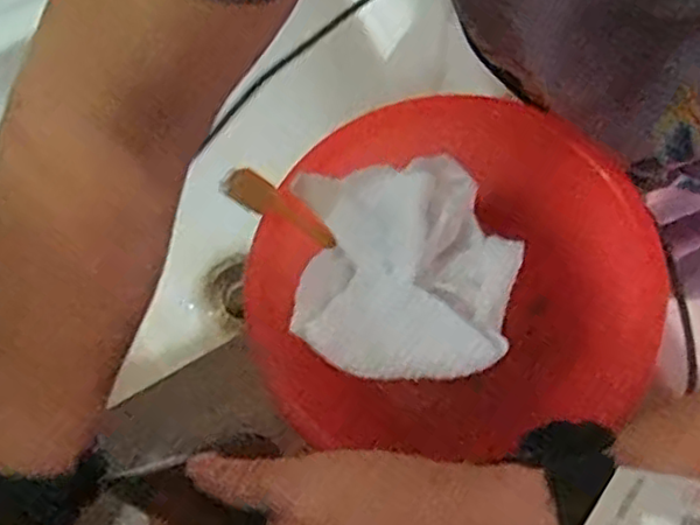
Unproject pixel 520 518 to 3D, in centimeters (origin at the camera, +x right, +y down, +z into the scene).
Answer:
(5.6, 8.3, 24.1)

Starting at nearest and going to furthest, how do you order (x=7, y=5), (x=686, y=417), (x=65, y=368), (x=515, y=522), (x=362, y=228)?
(x=515, y=522)
(x=686, y=417)
(x=65, y=368)
(x=362, y=228)
(x=7, y=5)

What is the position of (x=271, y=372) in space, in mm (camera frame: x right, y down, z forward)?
(-42, 60, 407)

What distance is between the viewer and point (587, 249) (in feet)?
1.29

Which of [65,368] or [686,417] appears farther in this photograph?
[65,368]

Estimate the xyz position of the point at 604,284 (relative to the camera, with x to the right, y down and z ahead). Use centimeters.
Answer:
(13.5, 1.1, 38.8)

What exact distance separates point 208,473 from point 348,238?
0.409 feet

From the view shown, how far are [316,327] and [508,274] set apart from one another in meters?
0.09

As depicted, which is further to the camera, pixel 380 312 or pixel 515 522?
pixel 380 312

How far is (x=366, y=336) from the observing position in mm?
341

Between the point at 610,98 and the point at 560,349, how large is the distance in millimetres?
136

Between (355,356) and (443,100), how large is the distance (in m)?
0.17

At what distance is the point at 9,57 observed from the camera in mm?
578

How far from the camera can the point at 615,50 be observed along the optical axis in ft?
0.96

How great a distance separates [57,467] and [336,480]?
5.49 inches

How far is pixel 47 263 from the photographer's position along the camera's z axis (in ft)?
0.99

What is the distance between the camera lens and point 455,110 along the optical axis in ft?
1.36

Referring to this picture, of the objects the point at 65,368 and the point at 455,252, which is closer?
the point at 65,368

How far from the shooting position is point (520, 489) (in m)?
0.25

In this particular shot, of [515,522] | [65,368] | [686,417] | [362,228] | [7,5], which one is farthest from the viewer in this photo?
[7,5]

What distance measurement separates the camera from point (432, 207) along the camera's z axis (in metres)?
0.35

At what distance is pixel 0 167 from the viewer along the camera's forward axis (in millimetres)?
301

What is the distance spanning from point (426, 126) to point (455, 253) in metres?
0.10
